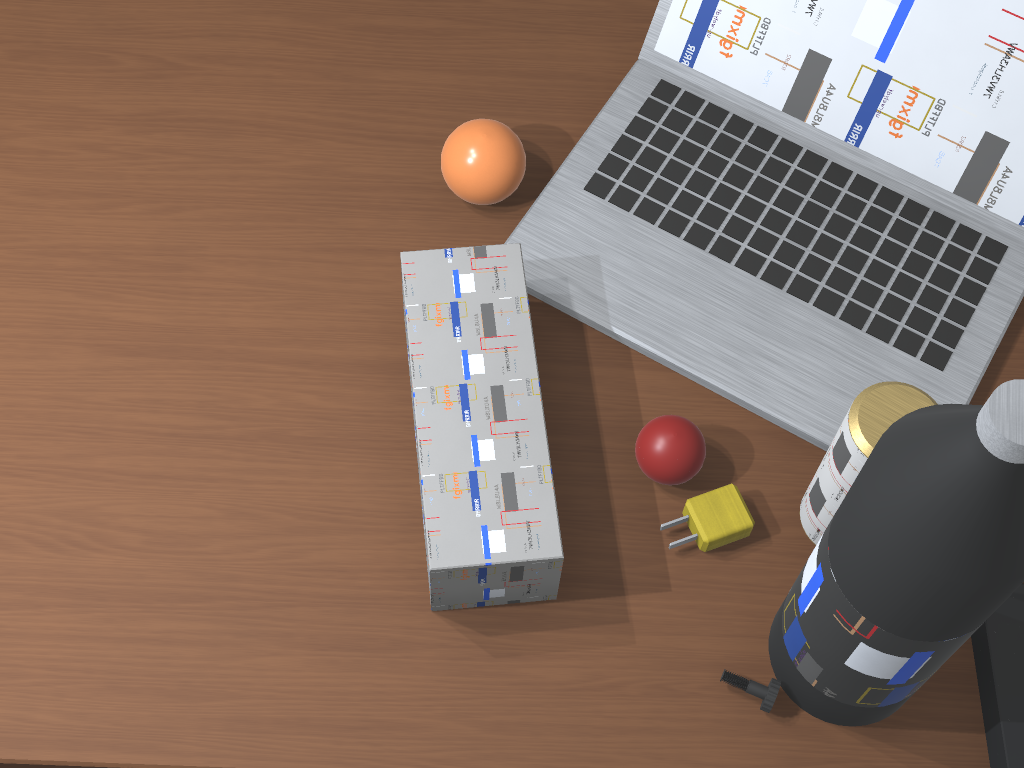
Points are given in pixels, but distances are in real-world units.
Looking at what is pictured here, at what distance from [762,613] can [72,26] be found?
2.084 ft

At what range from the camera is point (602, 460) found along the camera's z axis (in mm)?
914

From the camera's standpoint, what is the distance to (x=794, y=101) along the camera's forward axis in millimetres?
1013

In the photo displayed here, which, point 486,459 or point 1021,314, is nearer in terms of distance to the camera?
point 486,459

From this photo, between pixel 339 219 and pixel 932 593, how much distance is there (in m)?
0.50

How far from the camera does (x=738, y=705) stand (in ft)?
2.77

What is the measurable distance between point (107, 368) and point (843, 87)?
1.701 ft

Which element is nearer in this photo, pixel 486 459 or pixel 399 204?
pixel 486 459

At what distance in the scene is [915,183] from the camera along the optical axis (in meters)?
1.00

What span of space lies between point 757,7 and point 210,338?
42.6cm

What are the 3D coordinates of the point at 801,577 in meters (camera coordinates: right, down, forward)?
(0.155, 0.103, 0.788)

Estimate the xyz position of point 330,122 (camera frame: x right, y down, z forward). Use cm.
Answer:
(-12.6, -18.2, 102.7)

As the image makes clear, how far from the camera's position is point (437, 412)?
84.8 centimetres

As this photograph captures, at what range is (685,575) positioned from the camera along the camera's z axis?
34.66 inches

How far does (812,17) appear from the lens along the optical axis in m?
0.98

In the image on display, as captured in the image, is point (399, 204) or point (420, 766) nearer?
point (420, 766)

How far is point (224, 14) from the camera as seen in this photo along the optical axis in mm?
1069
